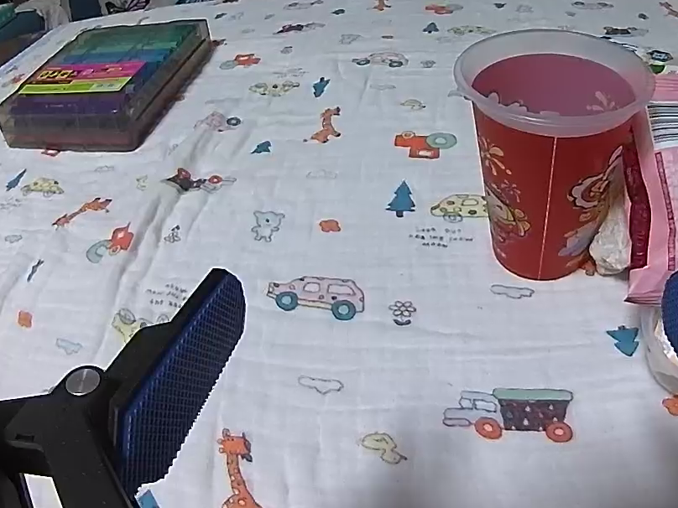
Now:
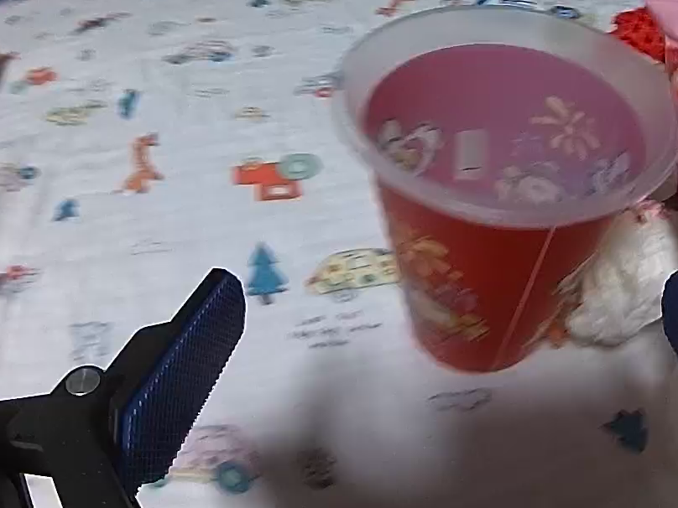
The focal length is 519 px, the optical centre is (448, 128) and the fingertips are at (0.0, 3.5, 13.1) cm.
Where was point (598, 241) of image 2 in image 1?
[596, 166]
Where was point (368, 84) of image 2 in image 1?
[482, 66]
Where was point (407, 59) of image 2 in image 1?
[509, 58]
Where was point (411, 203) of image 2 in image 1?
[487, 120]
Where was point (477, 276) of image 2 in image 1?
[519, 173]
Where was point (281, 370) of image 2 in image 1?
[396, 254]
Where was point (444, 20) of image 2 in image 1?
[548, 36]
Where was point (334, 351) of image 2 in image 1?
[436, 249]
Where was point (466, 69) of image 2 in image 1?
[547, 69]
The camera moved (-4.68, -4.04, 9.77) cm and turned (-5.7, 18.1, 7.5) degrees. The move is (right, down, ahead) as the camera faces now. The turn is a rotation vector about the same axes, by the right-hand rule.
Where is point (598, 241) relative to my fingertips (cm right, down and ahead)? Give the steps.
Match in image 1: (596, 166)
Lens distortion: small
Without the rotation = (596, 166) rotated by (5.7, -18.1, -7.5) degrees = (429, 105)
Disparity in x = 429 − 598 = -169 px
Pixels from centre = 429 − 448 = -19 px
Depth = (focal length × move right − pixels from centre × move ahead) / disparity = (519 × (-4.68) − (-19) × 9.77) / (-169) = (-2428.92 − (-185.63)) / (-169) = -2243.29 / (-169) = 13.3 cm
Right of the camera ≈ 4.1 cm
Down from the camera ≈ 3.1 cm
From the fingertips = (right, down, depth) − fingertips = (4.1, 3.1, 13.3) − (0.0, 3.5, 13.1) = (4.1, -0.4, 0.2) cm
Between the fingers? maybe
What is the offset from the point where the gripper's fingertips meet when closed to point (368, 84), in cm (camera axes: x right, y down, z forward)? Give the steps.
Match in image 1: (482, 66)
Lens distortion: small
Without the rotation = (482, 66) rotated by (5.7, -18.1, -7.5) degrees = (302, 17)
Disparity in y = 17 − 84 = -67 px
Pixels from centre = 17 − 128 = -111 px
Depth = (focal length × move down − pixels from centre × move ahead) / disparity = (519 × (-4.04) − (-111) × 9.77) / (-67) = (-2096.76 − (-1084.47)) / (-67) = -1012.29 / (-67) = 15.1 cm
Right of the camera = (x − centre x) × depth / focal length = (368 − 448) × 15.1 / 519 = -2.3 cm
Down from the camera = (y − centre y) × depth / focal length = (84 − 128) × 15.1 / 519 = -1.3 cm
From the fingertips = (right, down, depth) − fingertips = (-2.3, -1.3, 15.1) − (0.0, 3.5, 13.1) = (-2.3, -4.8, 2.0) cm
Between the fingers? no
